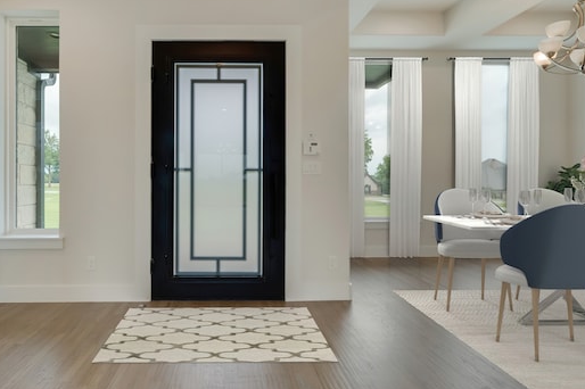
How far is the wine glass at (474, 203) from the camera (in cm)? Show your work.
Edge pixels: (472, 188), (475, 215)
Physical size ≈ 21.2 cm
Size in the image = √((475 - 472)² + (215 - 188)²) = 27 px
Focal length ≈ 500 px
Depth = focal length · physical size / size in the image = 500 · 21.2 / 27 = 392.6 cm
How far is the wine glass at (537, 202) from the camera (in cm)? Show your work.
Edge pixels: (537, 187), (535, 213)
Physical size ≈ 18.5 cm
Size in the image = √((537 - 535)² + (213 - 187)²) = 26 px
Depth = focal length · physical size / size in the image = 500 · 18.5 / 26 = 355.8 cm
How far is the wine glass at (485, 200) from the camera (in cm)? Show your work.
Edge pixels: (484, 187), (484, 213)
Physical size ≈ 20.0 cm
Size in the image = 213 - 187 = 26 px
Depth = focal length · physical size / size in the image = 500 · 20.0 / 26 = 384.6 cm
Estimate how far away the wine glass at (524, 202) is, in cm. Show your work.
Edge pixels: (524, 189), (523, 214)
Physical size ≈ 17.9 cm
Size in the image = √((524 - 523)² + (214 - 189)²) = 25 px
Depth = focal length · physical size / size in the image = 500 · 17.9 / 25 = 358.0 cm
